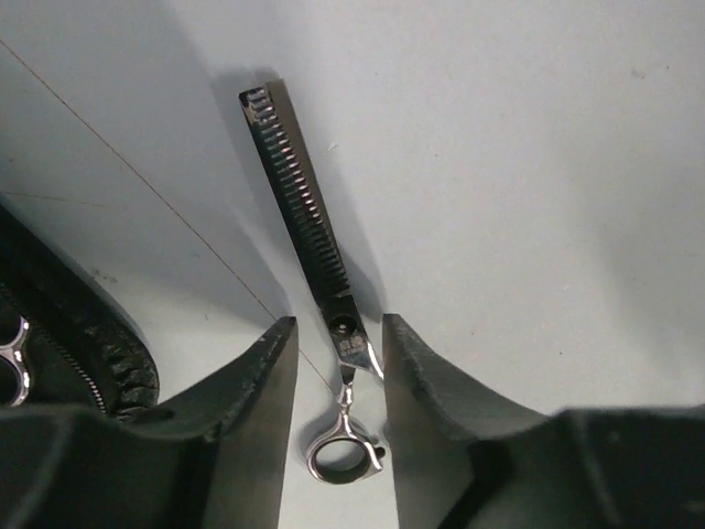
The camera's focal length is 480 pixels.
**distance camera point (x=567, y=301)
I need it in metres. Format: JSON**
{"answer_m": 0.163}

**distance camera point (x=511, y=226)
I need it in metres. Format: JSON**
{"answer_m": 0.147}

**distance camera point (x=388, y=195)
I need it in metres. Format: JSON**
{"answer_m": 0.137}

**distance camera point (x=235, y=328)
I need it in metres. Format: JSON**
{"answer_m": 0.149}

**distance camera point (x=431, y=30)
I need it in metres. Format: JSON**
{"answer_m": 0.118}

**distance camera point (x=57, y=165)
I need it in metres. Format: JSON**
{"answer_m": 0.120}

